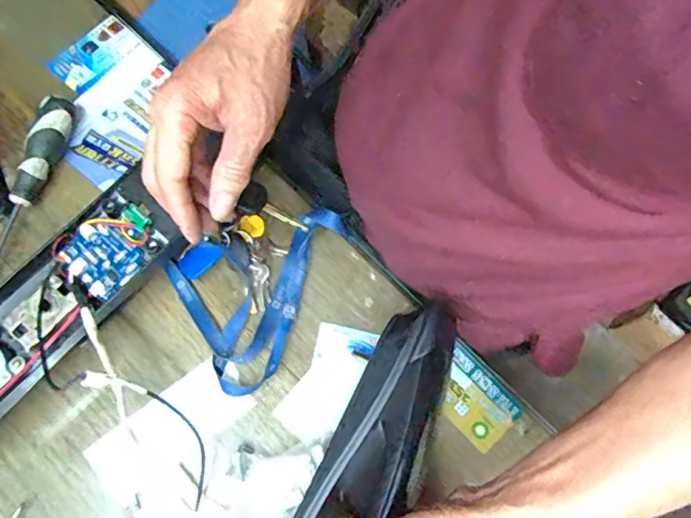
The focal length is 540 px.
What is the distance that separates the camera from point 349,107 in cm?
40.1

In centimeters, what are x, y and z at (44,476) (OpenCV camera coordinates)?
(-24.9, 18.0, 42.8)

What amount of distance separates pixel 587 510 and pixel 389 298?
24.3cm

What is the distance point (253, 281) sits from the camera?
1.572 feet

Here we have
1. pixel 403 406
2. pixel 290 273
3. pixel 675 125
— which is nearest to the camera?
pixel 675 125

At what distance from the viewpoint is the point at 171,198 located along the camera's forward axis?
337 millimetres

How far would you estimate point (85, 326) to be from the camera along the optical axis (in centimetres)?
39.5

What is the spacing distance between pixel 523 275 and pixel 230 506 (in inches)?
11.17

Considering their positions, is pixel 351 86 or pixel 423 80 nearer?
pixel 423 80

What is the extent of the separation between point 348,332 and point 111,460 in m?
0.226

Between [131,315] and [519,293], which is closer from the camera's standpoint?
[519,293]

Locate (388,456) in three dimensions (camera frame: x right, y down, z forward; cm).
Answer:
(2.9, 13.6, 37.2)

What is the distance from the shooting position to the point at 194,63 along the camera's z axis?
1.040 ft

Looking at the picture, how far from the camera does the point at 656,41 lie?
0.541ft

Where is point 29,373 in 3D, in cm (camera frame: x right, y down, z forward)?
(-24.2, 8.7, 39.6)

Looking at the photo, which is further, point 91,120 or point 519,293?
point 91,120

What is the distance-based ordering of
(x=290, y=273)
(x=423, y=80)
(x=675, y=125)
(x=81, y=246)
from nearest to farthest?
(x=675, y=125)
(x=423, y=80)
(x=81, y=246)
(x=290, y=273)

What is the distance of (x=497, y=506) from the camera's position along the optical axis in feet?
1.018

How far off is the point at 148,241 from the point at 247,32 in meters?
0.190

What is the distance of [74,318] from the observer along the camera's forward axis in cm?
41.0

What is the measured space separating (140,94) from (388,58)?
13.00 inches

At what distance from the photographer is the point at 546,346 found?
1.447 ft

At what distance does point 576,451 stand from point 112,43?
0.566 meters
